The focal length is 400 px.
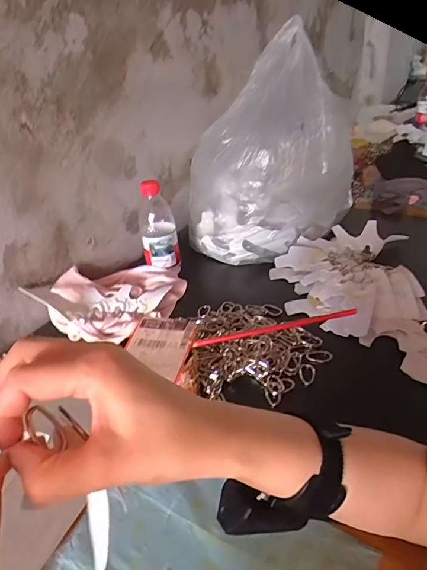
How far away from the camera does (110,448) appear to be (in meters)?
0.20

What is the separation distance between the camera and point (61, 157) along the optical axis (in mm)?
614

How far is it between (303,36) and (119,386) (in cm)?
61.1

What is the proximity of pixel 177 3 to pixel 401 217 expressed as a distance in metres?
0.63

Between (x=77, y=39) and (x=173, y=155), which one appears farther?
(x=173, y=155)

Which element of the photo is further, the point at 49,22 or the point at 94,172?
the point at 94,172

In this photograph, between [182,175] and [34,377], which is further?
[182,175]

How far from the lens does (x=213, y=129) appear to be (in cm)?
76.9

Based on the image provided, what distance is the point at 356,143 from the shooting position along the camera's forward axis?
109.8 cm

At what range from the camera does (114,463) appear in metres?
0.20

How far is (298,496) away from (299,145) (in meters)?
0.51

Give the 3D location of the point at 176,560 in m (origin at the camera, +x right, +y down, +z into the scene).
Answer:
(-0.032, 0.240, 0.353)

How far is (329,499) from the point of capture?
0.895 feet

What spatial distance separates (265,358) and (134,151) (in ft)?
1.43

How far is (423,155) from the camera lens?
1225 millimetres

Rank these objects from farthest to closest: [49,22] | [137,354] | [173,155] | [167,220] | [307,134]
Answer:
1. [173,155]
2. [167,220]
3. [307,134]
4. [49,22]
5. [137,354]

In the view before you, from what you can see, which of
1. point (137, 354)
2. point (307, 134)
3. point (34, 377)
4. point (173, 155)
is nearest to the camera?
point (34, 377)

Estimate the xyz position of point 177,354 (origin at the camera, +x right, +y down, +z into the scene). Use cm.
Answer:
(-4.1, 8.1, 46.9)

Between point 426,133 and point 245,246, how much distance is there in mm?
1011

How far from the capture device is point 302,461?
26.1cm

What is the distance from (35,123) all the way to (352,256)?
0.55m

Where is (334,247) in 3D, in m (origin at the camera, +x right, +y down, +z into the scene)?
(0.213, -0.066, 0.714)

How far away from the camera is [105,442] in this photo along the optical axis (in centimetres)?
19.9
